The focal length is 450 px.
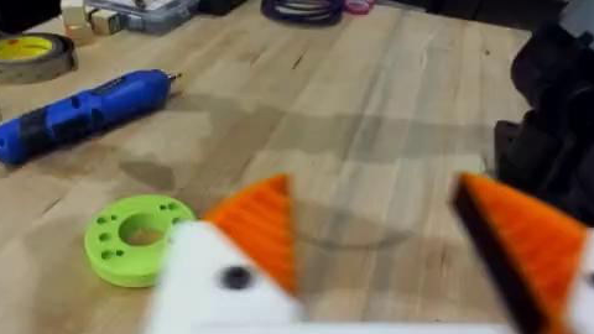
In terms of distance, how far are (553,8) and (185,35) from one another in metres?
1.405

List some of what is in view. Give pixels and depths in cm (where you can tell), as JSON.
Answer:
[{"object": "bright green ring disc", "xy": [136, 235]}, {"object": "blue screwdriver", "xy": [78, 115], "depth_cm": 45.0}, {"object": "yellow tape roll", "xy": [26, 53], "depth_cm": 58.7}]

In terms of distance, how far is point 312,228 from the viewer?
40.1 cm

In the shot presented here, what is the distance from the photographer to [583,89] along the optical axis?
1.247 feet

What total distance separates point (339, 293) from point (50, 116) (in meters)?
0.330

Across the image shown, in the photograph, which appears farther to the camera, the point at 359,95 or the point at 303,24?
the point at 303,24

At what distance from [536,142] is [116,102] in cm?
42.4

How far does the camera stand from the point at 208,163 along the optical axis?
1.506ft

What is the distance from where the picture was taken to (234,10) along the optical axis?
0.829m

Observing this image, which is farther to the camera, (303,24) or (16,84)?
(303,24)

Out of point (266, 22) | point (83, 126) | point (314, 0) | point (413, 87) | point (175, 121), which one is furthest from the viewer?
point (314, 0)

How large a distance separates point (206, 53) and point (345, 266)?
427 millimetres

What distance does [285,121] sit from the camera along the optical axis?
539mm

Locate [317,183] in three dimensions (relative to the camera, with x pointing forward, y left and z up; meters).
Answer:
(0.451, -0.020, -0.017)

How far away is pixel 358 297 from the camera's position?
34.8cm

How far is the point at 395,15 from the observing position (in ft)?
2.884

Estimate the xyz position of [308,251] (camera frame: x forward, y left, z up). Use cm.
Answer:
(37.9, -0.9, -7.1)

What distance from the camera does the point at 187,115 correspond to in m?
0.528
